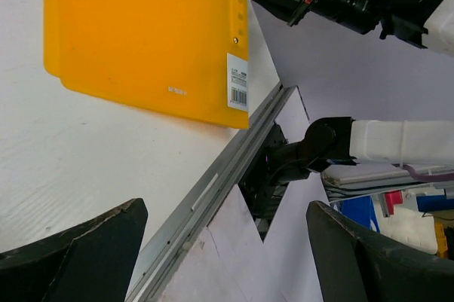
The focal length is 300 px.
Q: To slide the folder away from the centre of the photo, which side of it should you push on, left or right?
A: right
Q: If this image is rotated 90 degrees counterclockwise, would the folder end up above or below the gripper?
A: below
